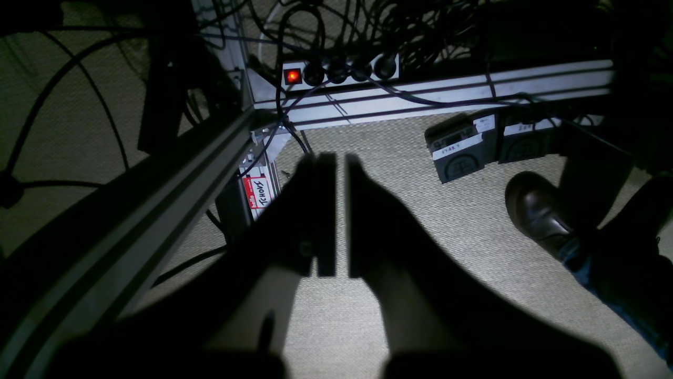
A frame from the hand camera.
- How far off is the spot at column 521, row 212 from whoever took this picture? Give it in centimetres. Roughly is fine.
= 66
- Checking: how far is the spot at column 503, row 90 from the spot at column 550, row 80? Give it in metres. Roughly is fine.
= 0.07
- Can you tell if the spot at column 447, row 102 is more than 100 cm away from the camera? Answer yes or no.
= No.
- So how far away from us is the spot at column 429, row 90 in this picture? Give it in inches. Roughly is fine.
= 17
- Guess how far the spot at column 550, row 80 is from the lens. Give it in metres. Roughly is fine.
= 0.44
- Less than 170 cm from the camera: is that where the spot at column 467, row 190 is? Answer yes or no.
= Yes.
